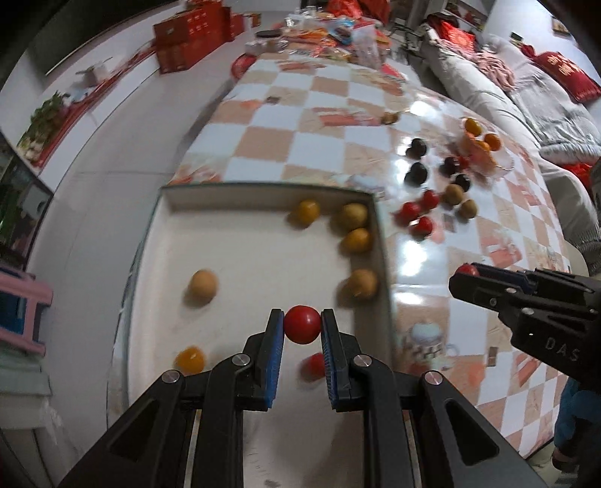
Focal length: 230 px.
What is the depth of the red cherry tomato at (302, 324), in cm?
11.8
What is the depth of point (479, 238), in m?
0.247
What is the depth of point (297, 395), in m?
0.165
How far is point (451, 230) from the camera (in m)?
0.245
